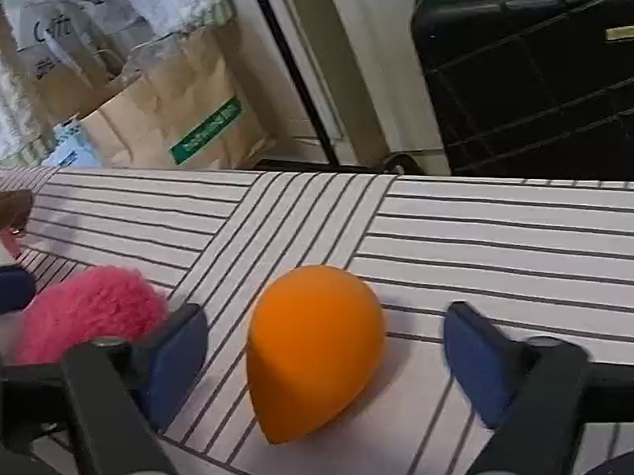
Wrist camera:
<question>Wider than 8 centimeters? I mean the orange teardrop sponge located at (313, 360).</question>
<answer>no</answer>
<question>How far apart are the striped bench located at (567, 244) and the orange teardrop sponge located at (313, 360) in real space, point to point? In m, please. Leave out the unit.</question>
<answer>0.091</answer>
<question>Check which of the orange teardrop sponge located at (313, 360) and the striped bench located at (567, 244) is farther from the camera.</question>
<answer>striped bench</answer>
